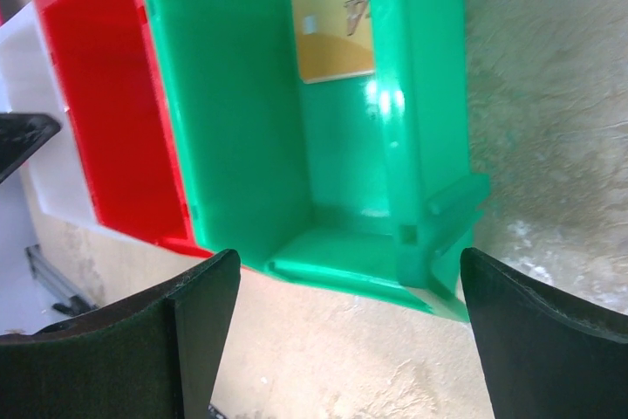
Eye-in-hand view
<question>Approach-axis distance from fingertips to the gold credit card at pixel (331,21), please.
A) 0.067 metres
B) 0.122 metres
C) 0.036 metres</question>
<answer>B)</answer>
